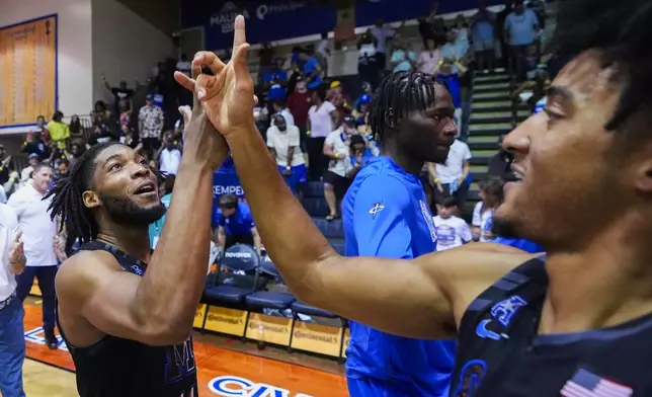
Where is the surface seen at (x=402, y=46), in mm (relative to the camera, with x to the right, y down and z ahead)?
(1404, -2798, 9586)

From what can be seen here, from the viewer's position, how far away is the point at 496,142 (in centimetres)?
848

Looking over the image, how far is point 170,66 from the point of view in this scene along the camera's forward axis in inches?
555

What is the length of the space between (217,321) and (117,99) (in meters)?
9.17

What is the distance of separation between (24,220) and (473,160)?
6354 mm

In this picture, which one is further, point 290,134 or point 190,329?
point 290,134

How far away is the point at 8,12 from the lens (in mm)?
14758

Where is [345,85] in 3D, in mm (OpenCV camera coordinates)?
(439, -2513, 11617)

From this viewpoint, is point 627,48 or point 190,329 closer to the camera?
point 627,48

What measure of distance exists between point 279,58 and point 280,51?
5.59ft

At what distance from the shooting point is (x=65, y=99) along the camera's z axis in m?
13.5

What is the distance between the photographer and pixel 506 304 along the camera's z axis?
3.26 ft

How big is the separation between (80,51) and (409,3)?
8241mm

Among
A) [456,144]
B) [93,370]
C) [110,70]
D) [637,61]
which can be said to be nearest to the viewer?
[637,61]

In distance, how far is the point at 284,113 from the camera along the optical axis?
8.62 metres

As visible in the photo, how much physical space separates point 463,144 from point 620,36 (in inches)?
240

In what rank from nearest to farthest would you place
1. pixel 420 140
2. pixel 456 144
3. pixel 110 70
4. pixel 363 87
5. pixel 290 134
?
pixel 420 140 < pixel 456 144 < pixel 290 134 < pixel 363 87 < pixel 110 70

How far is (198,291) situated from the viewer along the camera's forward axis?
1.36m

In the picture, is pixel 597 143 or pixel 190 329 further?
pixel 190 329

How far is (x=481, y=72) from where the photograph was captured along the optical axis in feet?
30.1

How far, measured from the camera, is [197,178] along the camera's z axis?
4.63 ft

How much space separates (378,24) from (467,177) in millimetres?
4650

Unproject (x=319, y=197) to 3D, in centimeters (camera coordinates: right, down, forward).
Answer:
(-11, -1, 858)
